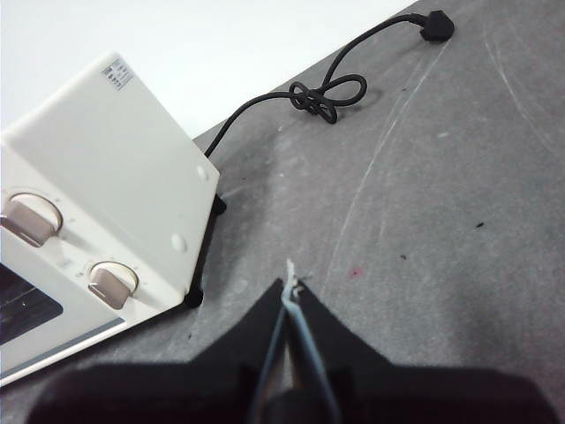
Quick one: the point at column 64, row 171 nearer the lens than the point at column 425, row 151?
Yes.

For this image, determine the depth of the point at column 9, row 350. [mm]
About 384 millimetres.

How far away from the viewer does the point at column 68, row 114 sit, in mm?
About 304 millimetres.

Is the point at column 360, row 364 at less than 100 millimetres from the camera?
Yes.

